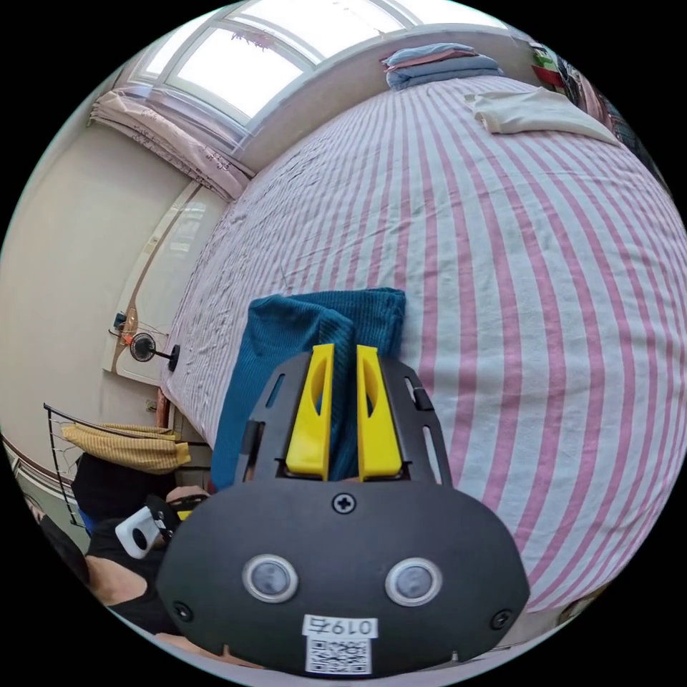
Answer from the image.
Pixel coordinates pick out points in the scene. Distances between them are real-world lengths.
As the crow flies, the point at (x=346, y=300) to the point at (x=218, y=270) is 1011 mm.
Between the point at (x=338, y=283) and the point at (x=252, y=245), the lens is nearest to the point at (x=338, y=283).
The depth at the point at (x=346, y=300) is 234 mm.
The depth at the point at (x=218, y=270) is 889 mm.
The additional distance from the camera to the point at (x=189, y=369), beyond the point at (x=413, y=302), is 536 mm.
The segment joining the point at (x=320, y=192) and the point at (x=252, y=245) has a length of 371 mm.
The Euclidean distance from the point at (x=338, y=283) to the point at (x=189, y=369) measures 850 mm.
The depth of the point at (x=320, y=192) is 442 mm.
